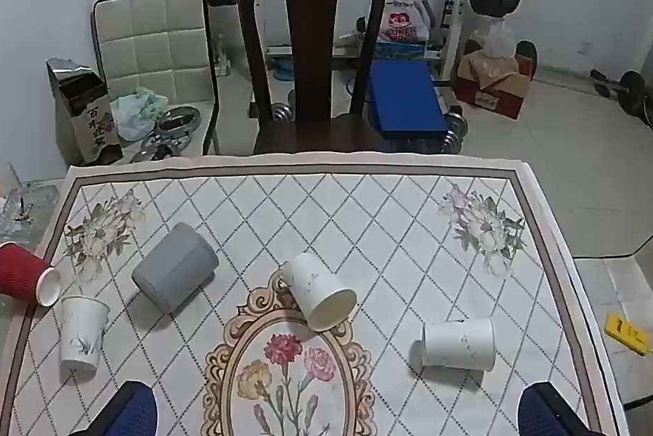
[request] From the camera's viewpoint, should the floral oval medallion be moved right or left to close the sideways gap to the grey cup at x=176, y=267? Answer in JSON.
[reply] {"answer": "left"}
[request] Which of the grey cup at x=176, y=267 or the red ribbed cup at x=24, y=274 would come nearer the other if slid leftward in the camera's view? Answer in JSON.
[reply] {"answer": "the grey cup"}
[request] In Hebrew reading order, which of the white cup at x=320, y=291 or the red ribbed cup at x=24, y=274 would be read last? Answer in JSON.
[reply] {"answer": "the red ribbed cup"}
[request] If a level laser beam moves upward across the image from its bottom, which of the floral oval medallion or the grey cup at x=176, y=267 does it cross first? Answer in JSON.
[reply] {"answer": "the floral oval medallion"}
